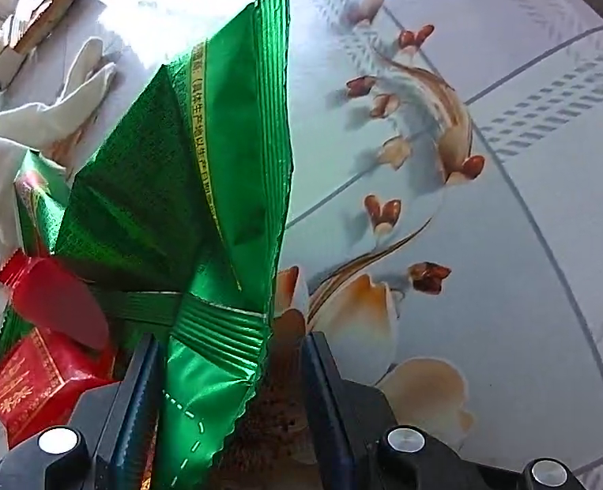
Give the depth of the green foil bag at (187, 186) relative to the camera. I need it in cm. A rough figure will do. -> The green foil bag at (187, 186) sits about 11 centimeters away.
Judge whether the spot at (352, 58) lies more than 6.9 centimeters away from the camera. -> yes
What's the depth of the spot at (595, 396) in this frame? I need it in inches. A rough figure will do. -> 3 inches, roughly.
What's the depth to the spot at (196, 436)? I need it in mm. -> Roughly 97 millimeters from the viewpoint.
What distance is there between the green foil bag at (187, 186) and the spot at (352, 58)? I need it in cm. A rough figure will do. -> I get 7 centimeters.
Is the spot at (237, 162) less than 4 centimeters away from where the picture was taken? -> no
